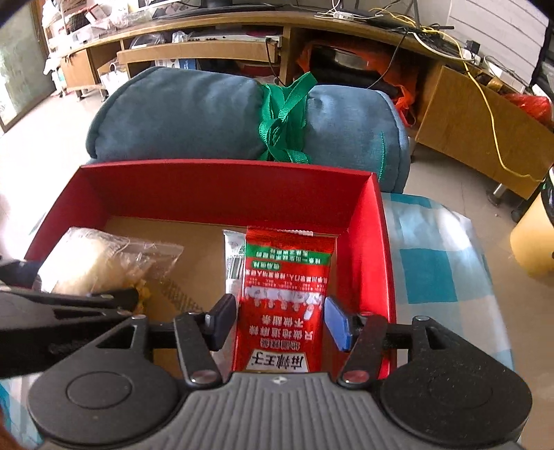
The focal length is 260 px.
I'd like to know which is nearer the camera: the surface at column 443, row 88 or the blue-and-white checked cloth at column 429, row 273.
blue-and-white checked cloth at column 429, row 273
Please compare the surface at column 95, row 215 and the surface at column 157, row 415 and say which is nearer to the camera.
surface at column 157, row 415
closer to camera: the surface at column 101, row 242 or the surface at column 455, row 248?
surface at column 101, row 242
